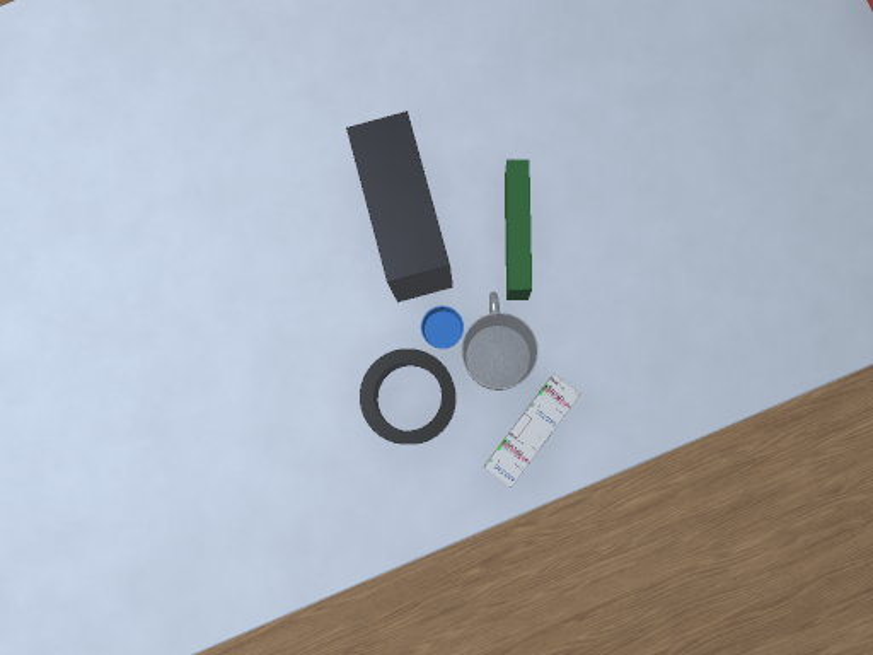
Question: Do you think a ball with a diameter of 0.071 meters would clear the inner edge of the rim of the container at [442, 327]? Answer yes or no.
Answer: No

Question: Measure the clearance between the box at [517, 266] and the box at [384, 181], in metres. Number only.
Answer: 0.063

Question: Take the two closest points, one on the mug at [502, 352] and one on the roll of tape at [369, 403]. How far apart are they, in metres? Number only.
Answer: 0.018

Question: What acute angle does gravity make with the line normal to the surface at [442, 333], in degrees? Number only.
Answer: 0

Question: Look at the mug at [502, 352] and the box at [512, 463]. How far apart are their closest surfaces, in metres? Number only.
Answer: 0.021

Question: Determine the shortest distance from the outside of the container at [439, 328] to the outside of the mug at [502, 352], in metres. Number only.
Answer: 0.008

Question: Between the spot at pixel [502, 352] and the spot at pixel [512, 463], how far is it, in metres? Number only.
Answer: 0.138

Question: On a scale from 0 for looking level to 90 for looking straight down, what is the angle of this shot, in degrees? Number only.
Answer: 82

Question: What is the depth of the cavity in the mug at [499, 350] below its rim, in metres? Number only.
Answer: 0.071

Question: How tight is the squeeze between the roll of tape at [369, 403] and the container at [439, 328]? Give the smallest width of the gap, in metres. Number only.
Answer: 0.011

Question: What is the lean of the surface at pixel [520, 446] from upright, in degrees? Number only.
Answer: 90

